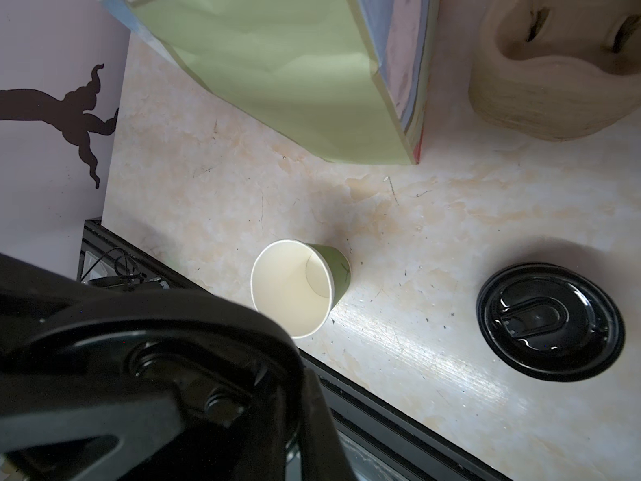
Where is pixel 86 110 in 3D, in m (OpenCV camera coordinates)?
(-0.509, -0.265, 0.533)

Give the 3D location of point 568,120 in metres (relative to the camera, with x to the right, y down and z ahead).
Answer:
(0.165, -0.075, 0.199)

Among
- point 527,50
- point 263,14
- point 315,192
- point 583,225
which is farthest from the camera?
point 315,192

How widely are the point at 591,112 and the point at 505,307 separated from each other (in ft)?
0.520

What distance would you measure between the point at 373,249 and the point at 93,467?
30.1 cm

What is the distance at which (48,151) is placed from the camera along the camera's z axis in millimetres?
497

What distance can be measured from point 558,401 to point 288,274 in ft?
0.912

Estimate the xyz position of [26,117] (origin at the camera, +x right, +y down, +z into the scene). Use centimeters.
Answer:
(-55.9, -21.8, 45.4)

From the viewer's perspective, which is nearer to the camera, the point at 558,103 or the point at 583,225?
the point at 558,103

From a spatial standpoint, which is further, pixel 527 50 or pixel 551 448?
pixel 551 448

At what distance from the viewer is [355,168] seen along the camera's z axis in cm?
34.2

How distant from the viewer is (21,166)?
467 mm

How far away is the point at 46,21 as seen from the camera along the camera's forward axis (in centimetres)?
43.8

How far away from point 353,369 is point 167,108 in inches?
20.19

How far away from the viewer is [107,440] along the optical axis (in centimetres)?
6.8

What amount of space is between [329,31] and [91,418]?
136 millimetres

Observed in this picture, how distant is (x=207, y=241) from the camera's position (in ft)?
1.456

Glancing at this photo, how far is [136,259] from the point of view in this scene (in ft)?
1.664

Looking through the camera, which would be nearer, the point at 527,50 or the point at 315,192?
the point at 527,50

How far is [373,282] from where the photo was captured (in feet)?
1.117

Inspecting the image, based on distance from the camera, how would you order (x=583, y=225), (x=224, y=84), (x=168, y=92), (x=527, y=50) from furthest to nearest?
(x=168, y=92), (x=583, y=225), (x=527, y=50), (x=224, y=84)

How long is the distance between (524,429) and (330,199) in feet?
0.960

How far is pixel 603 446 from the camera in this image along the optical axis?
271 mm
